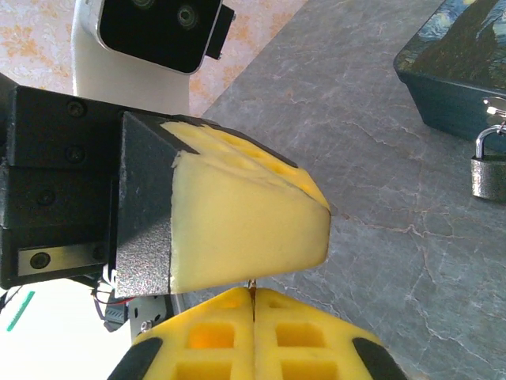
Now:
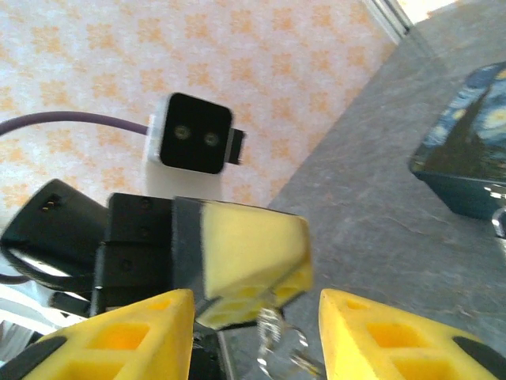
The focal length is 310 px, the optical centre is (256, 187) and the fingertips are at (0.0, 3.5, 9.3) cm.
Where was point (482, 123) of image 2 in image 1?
[502, 11]
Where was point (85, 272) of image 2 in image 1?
out of view
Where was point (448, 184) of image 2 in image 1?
[436, 91]
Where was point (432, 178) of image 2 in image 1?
[419, 81]
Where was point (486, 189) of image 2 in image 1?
[484, 102]
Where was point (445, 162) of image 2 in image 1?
[441, 62]
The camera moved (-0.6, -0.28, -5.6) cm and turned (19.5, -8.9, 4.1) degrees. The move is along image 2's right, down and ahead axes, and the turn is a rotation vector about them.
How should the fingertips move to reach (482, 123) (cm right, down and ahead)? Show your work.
In image 1: (502, 11)
Lens distortion: small
Corrected for the turn = (502, 11) rotated by (-19.5, 8.9, -4.1) degrees = (538, 100)
Shift in x = 538 - 482 = 56 px
Pixels from centre = 538 - 256 = 282 px
Depth = (focal length * move right - pixels from centre * move ahead) / shift = (310 * (-0.6) - 282 * (-5.6)) / 56 = (-186 - (-1579.2)) / 56 = 1393.2 / 56 = 24.9 cm
Right of the camera ~ 18.5 cm
Down from the camera ~ -5.2 cm
From the fingertips = (right, down, depth) - fingertips = (18.5, -5.2, 24.9) - (0.0, 3.5, 9.3) = (18.5, -8.7, 15.6) cm
Between the fingers? no
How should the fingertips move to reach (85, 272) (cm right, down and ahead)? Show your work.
In image 1: out of view, so can't triangulate
Estimated depth ~ 19.8 cm
Right of the camera = (x - centre x) * depth / focal length = (85 - 256) * 19.8 / 310 = -10.9 cm
Down from the camera = (y - centre y) * depth / focal length = (272 - 187) * 19.8 / 310 = 5.4 cm
From the fingertips = (right, down, depth) - fingertips = (-10.9, 5.4, 19.8) - (0.0, 3.5, 9.3) = (-10.9, 1.9, 10.5) cm
Between the fingers? no
